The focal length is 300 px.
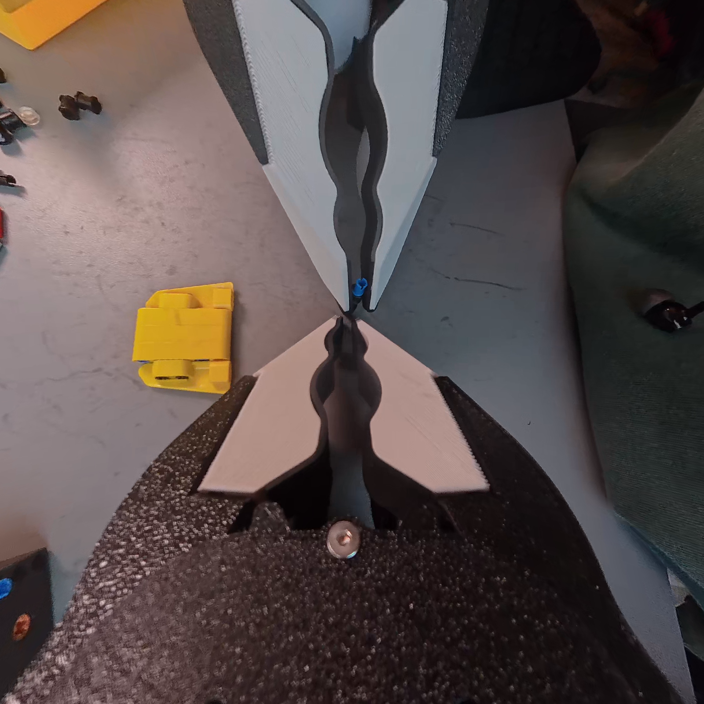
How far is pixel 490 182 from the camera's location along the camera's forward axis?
0.645 ft

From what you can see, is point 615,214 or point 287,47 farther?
point 615,214

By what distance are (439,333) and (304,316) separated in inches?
2.94

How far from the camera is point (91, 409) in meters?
0.125

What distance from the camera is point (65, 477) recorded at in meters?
0.118

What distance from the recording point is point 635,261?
161 mm

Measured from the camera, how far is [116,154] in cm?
15.3

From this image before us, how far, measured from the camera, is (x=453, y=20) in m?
0.093

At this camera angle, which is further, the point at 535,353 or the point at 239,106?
the point at 535,353

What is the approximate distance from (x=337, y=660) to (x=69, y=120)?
24.3cm

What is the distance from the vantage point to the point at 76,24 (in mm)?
165

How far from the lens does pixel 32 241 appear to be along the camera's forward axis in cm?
13.6

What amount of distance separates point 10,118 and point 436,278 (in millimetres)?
225

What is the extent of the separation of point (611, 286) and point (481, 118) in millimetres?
145

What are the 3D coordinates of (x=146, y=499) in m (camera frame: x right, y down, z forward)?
(-0.043, 0.031, 0.062)

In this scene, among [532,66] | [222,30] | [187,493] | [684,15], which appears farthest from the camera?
[684,15]

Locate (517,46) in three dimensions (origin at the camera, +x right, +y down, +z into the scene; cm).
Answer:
(11.1, -20.5, 19.8)
